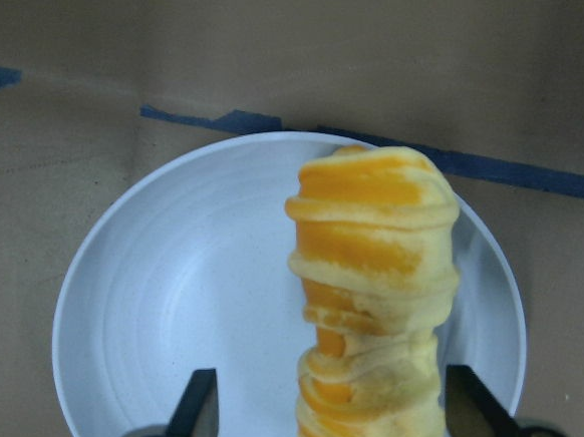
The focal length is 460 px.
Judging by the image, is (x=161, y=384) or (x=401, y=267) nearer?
(x=401, y=267)

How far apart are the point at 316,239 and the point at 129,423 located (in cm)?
14.1

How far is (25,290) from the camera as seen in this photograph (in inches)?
8.56

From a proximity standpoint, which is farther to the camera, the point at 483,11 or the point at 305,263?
the point at 483,11

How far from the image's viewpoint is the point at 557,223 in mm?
208

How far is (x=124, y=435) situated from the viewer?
20.9 centimetres

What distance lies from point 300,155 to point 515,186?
9.8 centimetres

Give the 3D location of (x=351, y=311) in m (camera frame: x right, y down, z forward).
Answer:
(0.020, 0.031, 0.153)

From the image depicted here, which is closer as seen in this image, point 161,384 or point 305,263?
point 305,263

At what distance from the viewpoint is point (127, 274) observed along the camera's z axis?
0.206 m

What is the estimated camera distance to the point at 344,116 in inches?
7.78

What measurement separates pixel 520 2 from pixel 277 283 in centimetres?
15.7

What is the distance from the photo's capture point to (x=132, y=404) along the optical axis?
223mm

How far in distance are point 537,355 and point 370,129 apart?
13.7 cm

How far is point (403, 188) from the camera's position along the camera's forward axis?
0.485ft

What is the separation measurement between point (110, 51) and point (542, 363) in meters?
0.244

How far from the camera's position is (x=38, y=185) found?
206mm

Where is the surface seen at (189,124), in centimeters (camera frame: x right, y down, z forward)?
(-4.4, -4.0, 19.9)

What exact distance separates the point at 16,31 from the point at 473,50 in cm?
18.8

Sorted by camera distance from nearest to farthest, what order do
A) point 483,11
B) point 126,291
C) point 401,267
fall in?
point 401,267, point 483,11, point 126,291

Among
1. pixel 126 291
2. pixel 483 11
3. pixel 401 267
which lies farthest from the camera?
pixel 126 291

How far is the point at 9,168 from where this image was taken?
20.4cm

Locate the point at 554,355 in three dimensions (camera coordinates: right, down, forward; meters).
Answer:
(0.127, 0.067, 0.223)
